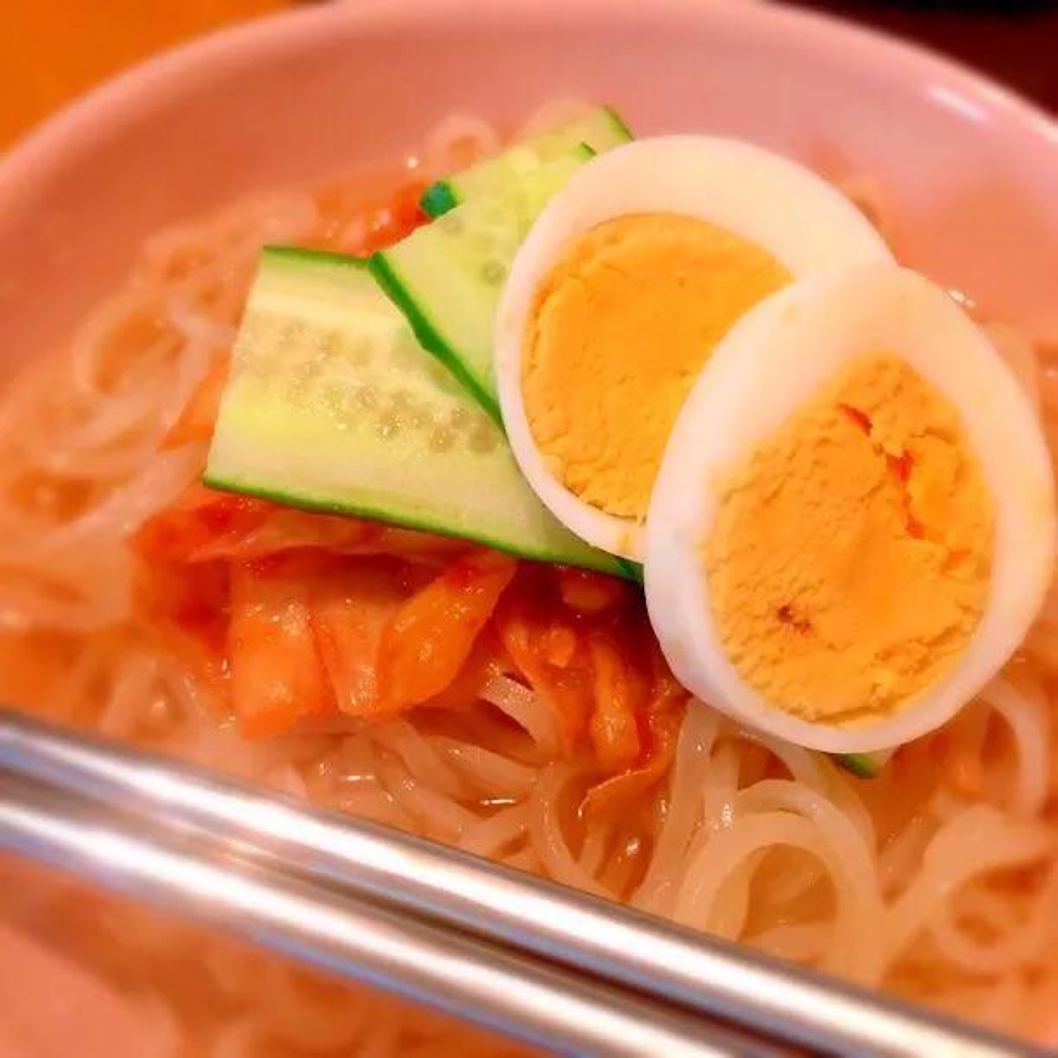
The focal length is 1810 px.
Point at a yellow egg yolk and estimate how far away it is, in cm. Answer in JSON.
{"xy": [852, 548], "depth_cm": 18.8}
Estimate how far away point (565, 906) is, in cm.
17.1
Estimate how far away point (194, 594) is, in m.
0.22
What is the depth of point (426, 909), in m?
0.17
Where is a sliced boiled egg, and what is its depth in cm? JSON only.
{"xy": [648, 310], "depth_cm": 19.4}
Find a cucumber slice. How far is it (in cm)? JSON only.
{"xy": [367, 418], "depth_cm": 20.6}
